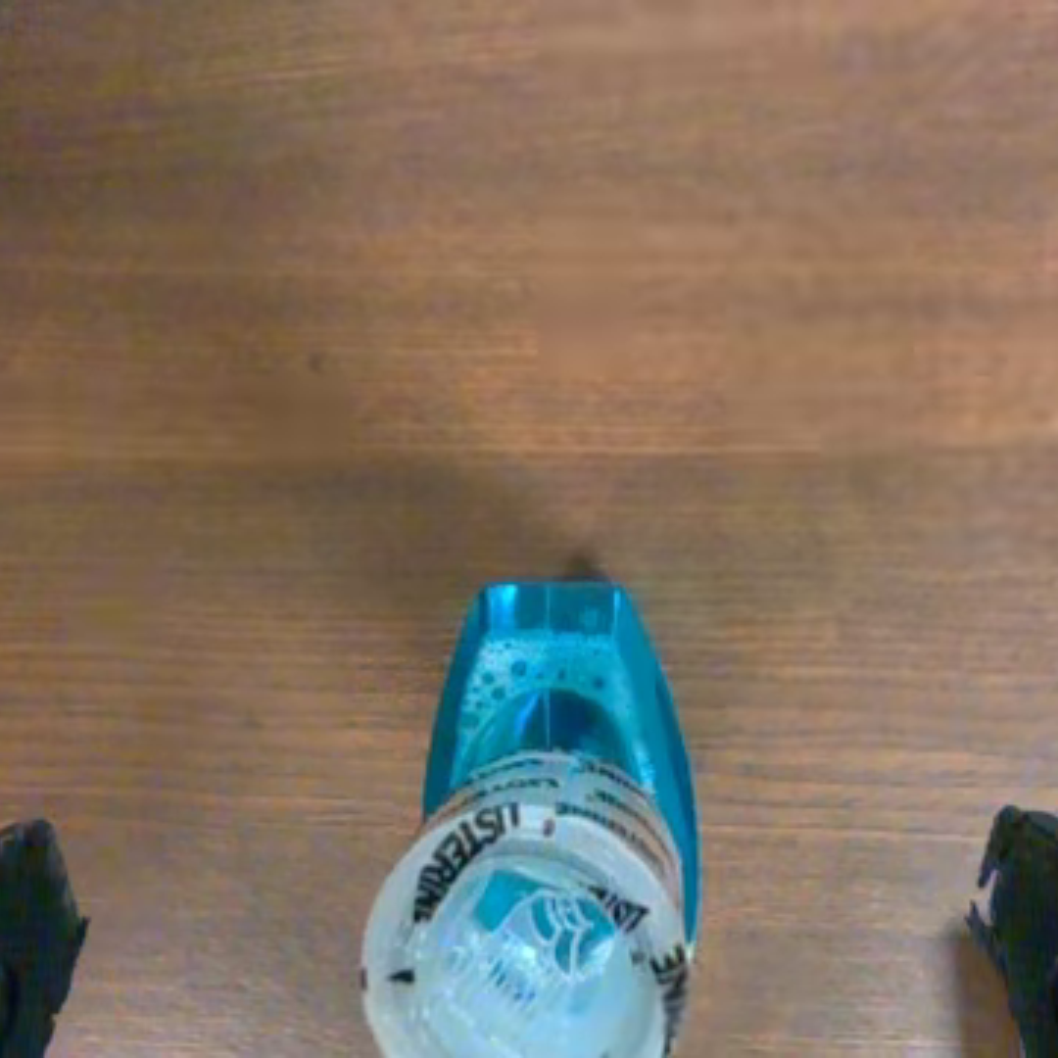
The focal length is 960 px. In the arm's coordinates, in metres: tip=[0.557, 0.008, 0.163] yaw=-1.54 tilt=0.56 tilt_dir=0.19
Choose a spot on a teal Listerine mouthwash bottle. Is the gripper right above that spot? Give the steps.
Teal Listerine mouthwash bottle: pixel (527, 944)
Going straight down, the gripper lands at: (530, 868)
Offset right in the image ≈ 0.000 m
Offset up in the image ≈ -0.006 m
Image right, in the arm's axes = (cos(yaw), sin(yaw)) = (cos(-1.54), sin(-1.54)) = (0.031, -1.000)
Image up, in the arm's axes = (-sin(yaw), cos(yaw)) = (1.000, 0.031)
Move = offset right × image right + offset up × image up = 0.000 × (0.031, -1.000) + (-0.006) × (1.000, 0.031) = (-0.006, 0.000) m
Goal = tip + move = (0.557, 0.008) + (-0.006, 0.000) = (0.551, 0.008) m
Distance to move = √((-0.006)² + 0.000²) = 0.006 m
Lined up (within 0.02 m)? 0.006 < 0.02, so yes
